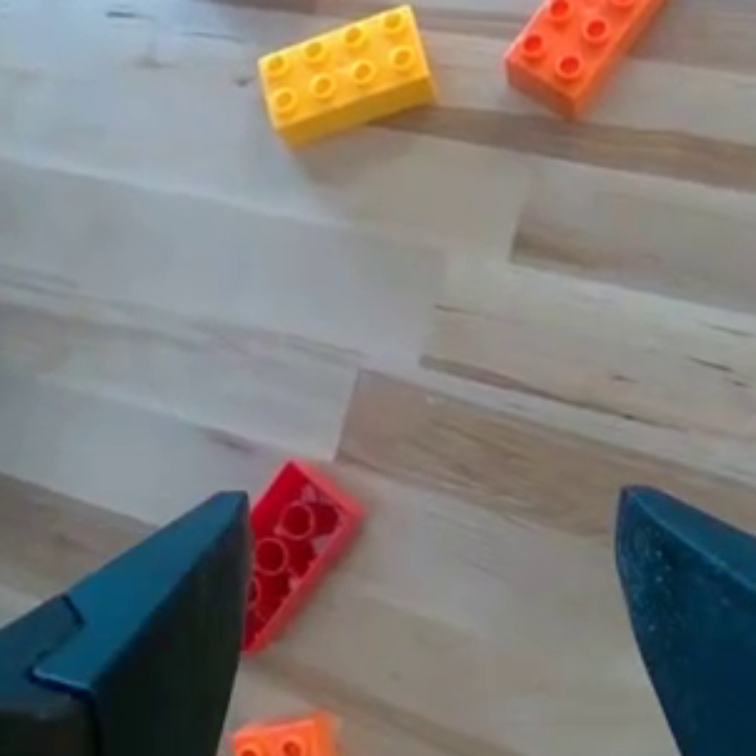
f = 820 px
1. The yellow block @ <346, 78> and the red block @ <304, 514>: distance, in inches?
6.6 inches
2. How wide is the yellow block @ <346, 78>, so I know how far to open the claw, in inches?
1.5 inches
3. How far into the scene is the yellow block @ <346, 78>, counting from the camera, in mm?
314 millimeters
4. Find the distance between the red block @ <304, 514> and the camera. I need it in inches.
11.8 inches
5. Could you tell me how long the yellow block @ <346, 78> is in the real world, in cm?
6.5 centimeters
